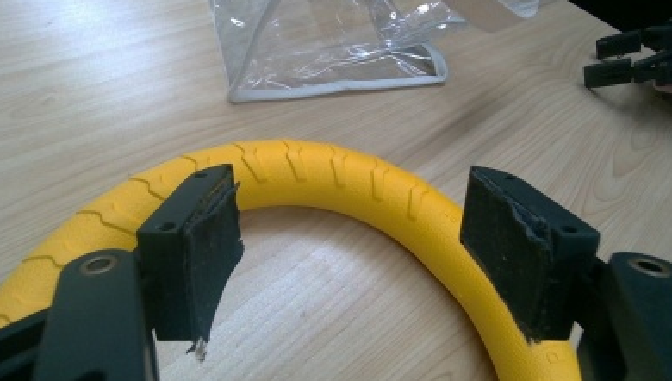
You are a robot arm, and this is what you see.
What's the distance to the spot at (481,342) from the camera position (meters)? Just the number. 0.220
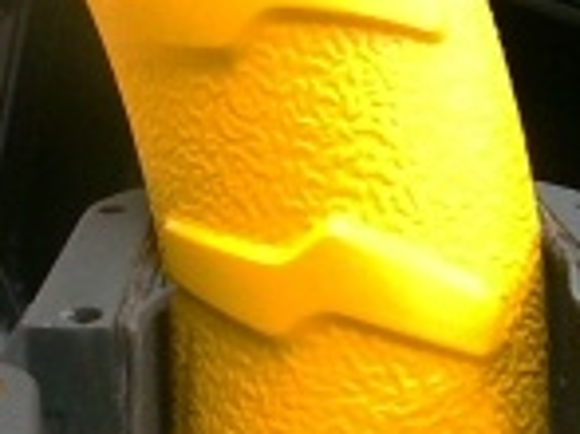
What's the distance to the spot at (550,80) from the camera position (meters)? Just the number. 1.068
